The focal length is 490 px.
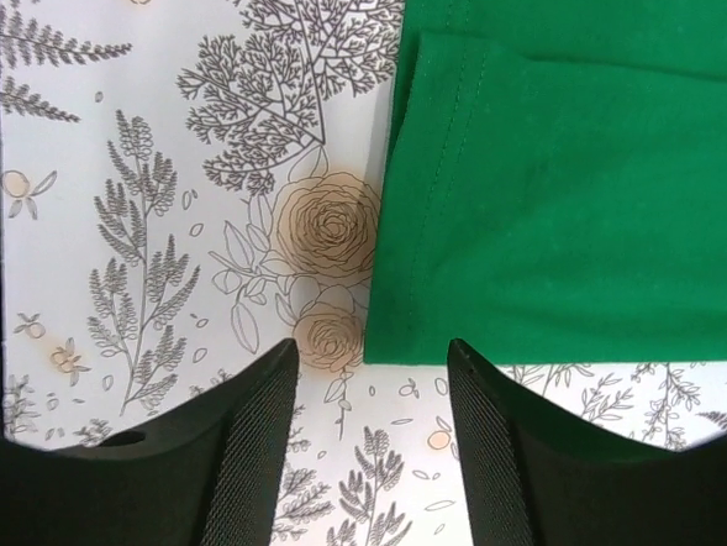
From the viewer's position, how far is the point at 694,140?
160 millimetres

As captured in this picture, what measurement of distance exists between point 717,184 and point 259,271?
6.41 inches

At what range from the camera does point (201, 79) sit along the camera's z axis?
15.2 centimetres

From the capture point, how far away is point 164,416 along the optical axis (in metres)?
0.09

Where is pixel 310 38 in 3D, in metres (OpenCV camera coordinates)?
(-0.016, -0.071, 0.150)

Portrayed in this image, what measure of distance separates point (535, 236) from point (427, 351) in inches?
2.23

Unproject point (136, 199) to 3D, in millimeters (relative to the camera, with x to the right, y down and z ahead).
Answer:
(-75, -24, 162)

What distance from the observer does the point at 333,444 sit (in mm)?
196

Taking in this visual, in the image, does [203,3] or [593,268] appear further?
[593,268]

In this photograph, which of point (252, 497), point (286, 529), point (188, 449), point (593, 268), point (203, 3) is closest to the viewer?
point (188, 449)

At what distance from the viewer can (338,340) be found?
182 mm

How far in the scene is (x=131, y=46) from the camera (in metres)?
0.15

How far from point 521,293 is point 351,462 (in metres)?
0.10

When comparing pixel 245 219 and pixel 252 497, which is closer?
pixel 252 497

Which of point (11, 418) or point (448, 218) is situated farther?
point (11, 418)

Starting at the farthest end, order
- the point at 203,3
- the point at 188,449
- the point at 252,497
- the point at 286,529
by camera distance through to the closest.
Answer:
1. the point at 286,529
2. the point at 203,3
3. the point at 252,497
4. the point at 188,449

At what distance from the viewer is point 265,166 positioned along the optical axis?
0.528ft

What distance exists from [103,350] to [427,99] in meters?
0.14

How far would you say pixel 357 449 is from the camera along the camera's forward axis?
198 millimetres

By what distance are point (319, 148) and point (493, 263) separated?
7.2 centimetres

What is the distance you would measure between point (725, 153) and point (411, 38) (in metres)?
0.11

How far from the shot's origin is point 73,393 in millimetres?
184

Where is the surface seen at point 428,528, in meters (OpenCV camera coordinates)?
(0.029, 0.114, 0.213)
